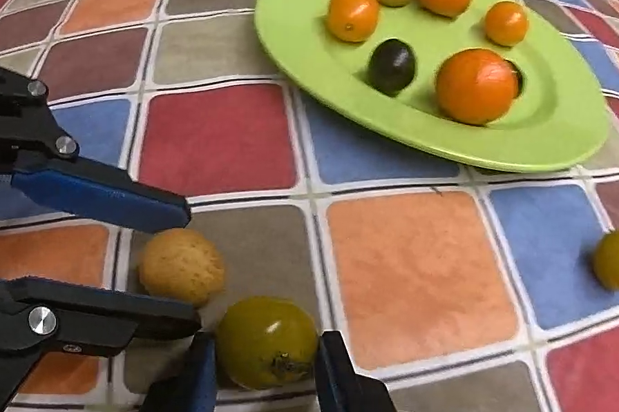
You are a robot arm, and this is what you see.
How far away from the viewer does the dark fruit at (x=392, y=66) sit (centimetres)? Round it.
18 centimetres.
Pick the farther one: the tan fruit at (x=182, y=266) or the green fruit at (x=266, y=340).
The tan fruit.
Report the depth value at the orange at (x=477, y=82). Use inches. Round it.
6 inches.
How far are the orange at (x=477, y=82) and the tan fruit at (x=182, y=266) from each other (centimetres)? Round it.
15 centimetres.
